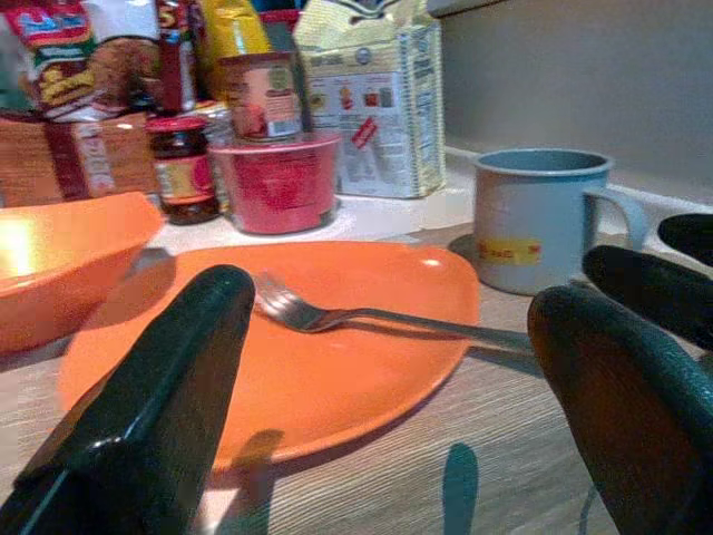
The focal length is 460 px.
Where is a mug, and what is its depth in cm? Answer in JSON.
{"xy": [536, 194], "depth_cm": 25.4}
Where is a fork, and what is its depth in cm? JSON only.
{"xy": [279, 301], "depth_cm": 26.3}
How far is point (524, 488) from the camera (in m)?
0.202
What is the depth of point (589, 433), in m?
0.082
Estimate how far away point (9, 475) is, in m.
0.173
